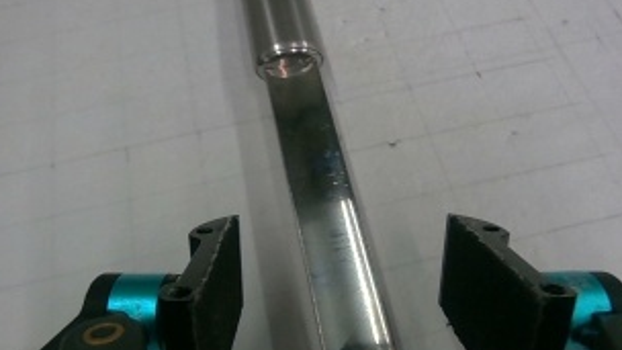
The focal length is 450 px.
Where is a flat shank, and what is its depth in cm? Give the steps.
Position in the image: (324, 222)
Edges: (310, 282), (372, 268)
Apparent size = sqrt((372 - 310)**2 + (282 - 268)**2) = 64 px
Physical size ~ 1.7 cm
Depth = focal length * physical size / apparent size = 450 * 1.7 / 64 = 12.0 cm
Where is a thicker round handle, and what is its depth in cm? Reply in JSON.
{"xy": [287, 29], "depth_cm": 14.9}
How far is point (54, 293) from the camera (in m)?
0.13
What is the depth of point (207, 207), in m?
0.14
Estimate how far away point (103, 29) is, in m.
0.17
